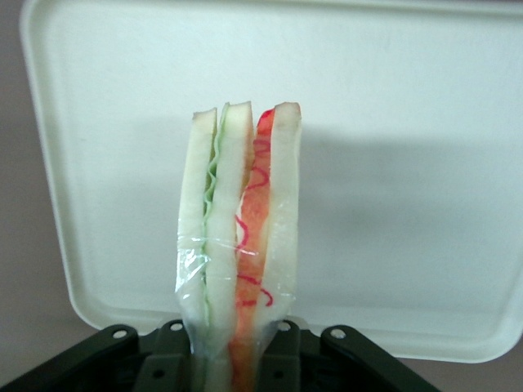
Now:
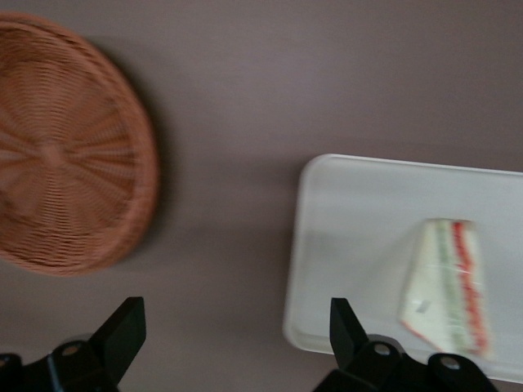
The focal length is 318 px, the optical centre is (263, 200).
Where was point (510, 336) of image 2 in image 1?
[401, 293]
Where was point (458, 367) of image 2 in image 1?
on the gripper
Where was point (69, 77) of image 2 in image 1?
out of view
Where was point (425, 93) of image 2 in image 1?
out of view
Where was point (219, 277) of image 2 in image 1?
out of view
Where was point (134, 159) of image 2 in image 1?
out of view
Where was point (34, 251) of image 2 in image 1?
out of view
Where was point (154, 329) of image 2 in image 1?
out of view
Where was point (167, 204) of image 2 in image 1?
out of view
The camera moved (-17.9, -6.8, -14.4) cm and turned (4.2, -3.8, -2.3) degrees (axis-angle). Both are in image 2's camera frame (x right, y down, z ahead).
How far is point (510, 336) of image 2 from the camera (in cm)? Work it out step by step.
Match in image 1: (401, 293)
Lens distortion: small
With the camera's turn undone = (401, 293) rotated by (-4.2, 3.8, 2.3) degrees = (426, 329)
Parallax in x = 426 - 510 = -84 px
Pixels from centre = 426 - 263 = 163 px
Depth = (focal length × move right - pixels from centre × move ahead) / parallax = (318 × (-17.9) - 163 × (-14.4)) / (-84) = (-5692.2 - (-2347.2)) / (-84) = -3345 / (-84) = 39.8 cm
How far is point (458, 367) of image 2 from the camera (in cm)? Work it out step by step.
Match in image 1: it moves with the camera, so can't triangulate
Estimated depth ≈ 9.2 cm
